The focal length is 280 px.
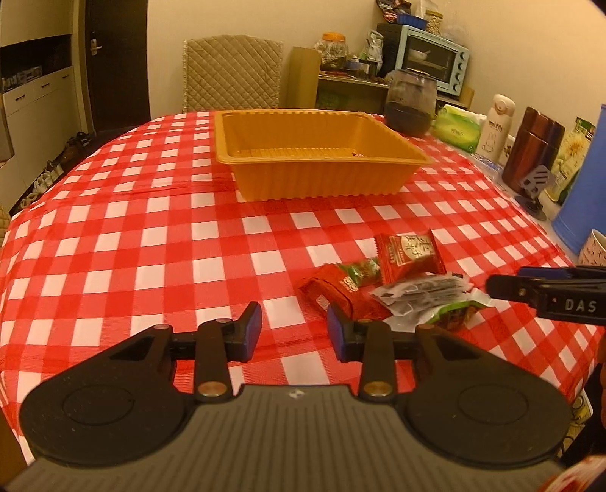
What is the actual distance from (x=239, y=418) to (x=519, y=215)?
54.4cm

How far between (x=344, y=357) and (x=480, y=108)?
1.57 metres

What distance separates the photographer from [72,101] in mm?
1906

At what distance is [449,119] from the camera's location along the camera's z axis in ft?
2.06

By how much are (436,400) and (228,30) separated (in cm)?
148.8

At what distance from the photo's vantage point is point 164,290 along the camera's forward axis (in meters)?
0.22

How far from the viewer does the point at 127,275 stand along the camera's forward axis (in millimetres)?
223

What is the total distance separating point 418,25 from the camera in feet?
3.07

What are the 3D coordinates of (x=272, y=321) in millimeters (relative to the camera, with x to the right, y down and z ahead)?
(-17, 63, 207)

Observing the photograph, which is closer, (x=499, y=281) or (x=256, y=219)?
(x=499, y=281)

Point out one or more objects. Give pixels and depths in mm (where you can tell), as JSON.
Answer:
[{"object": "dark glass jar", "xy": [411, 102]}, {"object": "long red bar", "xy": [337, 291], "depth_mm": 204}, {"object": "clear dark packet", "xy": [424, 293]}, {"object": "red square packet", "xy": [409, 252], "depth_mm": 236}, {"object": "quilted chair", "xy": [231, 76], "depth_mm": 1032}, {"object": "orange tray", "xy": [318, 178], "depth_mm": 314}]

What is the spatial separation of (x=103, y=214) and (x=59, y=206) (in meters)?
0.08

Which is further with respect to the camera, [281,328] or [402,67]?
[402,67]

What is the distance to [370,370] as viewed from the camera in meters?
0.07

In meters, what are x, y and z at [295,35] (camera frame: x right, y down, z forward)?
(0.001, -1.020, 1.142)

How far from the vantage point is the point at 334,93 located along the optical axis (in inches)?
54.47

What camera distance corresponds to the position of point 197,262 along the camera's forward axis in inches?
9.68

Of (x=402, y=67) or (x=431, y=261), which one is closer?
(x=431, y=261)
